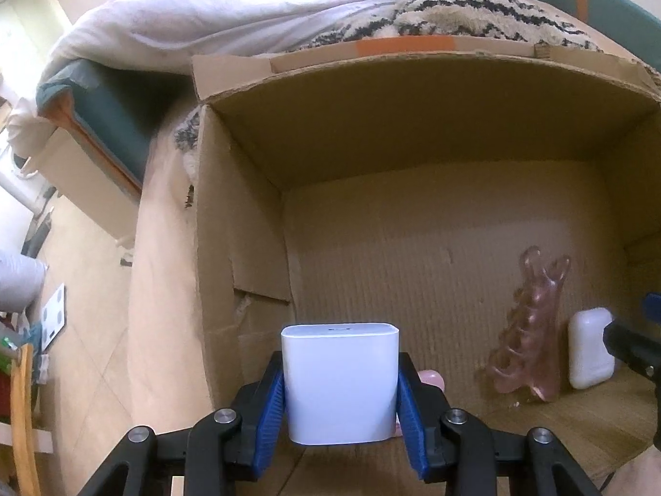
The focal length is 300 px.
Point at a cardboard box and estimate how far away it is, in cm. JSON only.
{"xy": [377, 181], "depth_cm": 19.8}
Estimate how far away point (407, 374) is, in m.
0.100
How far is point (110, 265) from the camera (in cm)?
94.4
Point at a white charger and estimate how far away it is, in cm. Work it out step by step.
Position in the image: (342, 367)
Opposite edges: (284, 386), (397, 382)
Size in pixels = √((397 - 284)² + (386 - 382)²) = 113 px
Actual size ≈ 3.9 cm
Depth = focal length × actual size / size in pixels = 300 × 3.9 / 113 = 10.4 cm
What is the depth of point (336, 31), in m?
0.274
